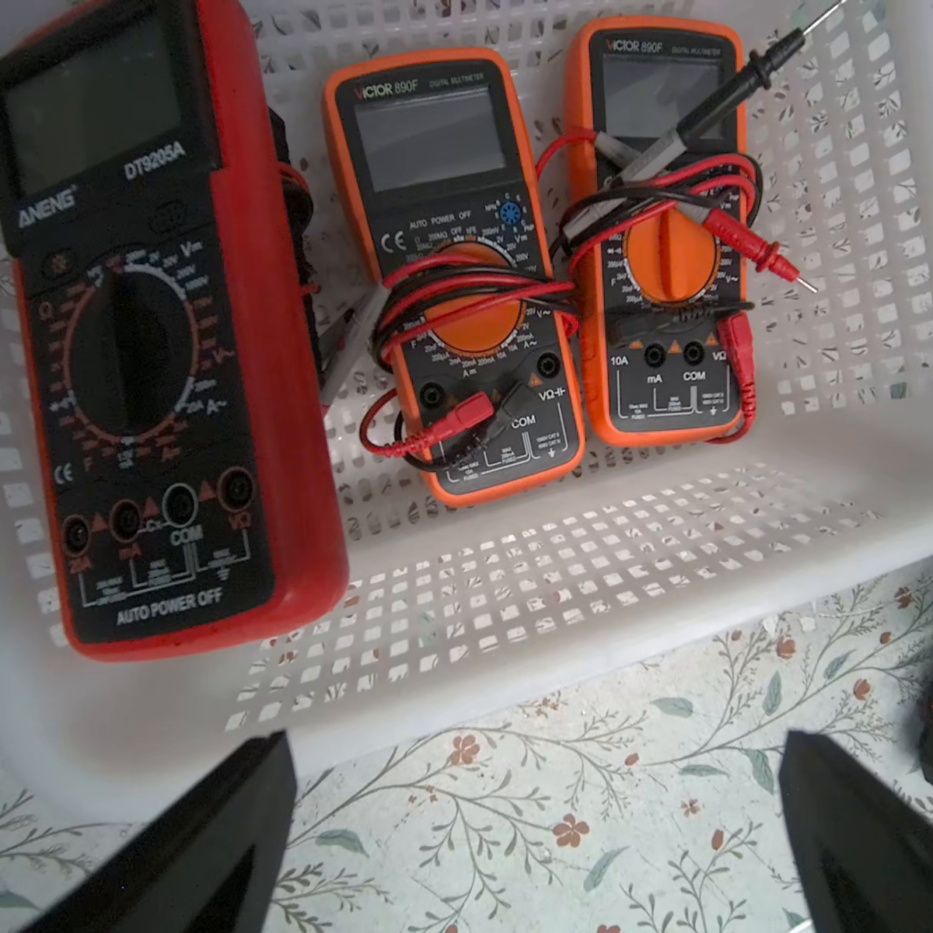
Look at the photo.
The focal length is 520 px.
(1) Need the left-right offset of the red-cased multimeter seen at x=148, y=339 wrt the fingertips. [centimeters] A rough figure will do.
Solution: 11 cm to the left.
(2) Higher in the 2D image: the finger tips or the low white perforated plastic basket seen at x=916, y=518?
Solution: The low white perforated plastic basket seen at x=916, y=518.
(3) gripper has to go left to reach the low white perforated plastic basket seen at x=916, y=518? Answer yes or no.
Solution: No.
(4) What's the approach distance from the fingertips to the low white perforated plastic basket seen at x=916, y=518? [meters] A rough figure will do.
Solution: About 0.11 m.
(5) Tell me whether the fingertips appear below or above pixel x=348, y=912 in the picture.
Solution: Above.
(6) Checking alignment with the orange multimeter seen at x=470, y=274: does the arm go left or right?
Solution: Left.
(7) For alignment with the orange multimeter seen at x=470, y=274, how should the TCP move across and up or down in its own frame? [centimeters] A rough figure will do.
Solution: 2 cm to the left, 6 cm up.
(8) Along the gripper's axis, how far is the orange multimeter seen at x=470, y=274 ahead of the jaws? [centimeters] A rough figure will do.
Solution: About 16 cm.
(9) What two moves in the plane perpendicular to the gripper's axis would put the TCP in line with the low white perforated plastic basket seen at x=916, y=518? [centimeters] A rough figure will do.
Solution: 15 cm to the right, 2 cm down.
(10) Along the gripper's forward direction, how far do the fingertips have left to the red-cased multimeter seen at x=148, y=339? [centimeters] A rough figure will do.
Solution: About 9 cm.
